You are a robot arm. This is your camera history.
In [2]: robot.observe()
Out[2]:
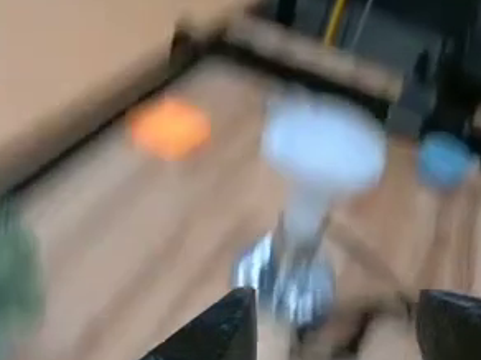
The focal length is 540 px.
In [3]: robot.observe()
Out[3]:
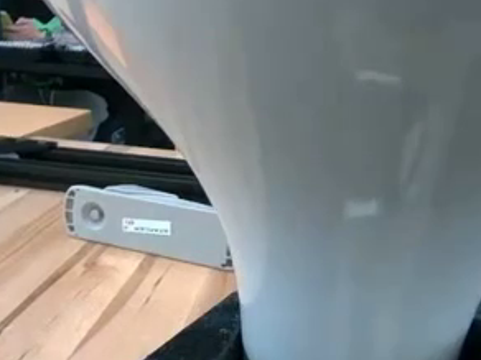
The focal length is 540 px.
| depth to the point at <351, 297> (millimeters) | 64 |
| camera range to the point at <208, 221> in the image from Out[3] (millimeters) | 339 |
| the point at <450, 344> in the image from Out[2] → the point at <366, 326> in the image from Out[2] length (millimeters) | 386 |
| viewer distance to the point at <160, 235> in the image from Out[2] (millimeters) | 516 |
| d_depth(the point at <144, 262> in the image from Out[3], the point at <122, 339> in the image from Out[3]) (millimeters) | 82 |
